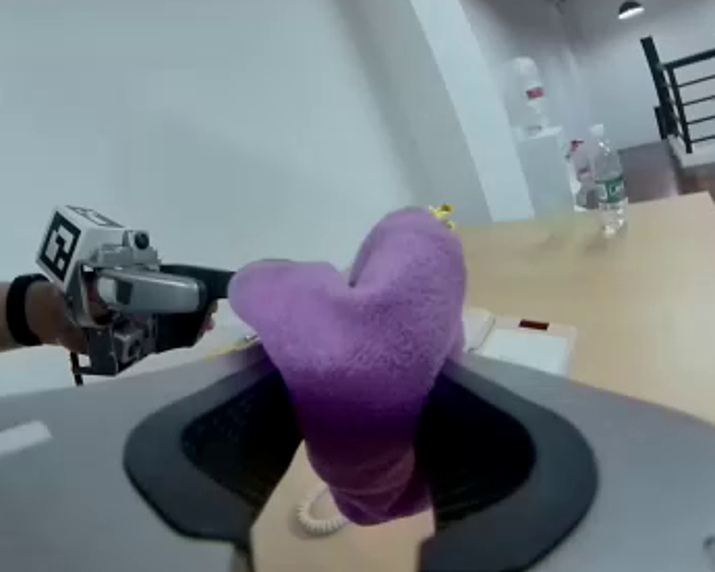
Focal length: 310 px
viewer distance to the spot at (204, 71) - 728 mm.
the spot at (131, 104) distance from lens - 626 mm.
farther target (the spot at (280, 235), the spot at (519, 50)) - The spot at (519, 50).
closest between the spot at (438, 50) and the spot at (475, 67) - The spot at (438, 50).
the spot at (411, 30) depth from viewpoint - 1010 mm.
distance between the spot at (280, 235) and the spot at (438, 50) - 1007 mm.
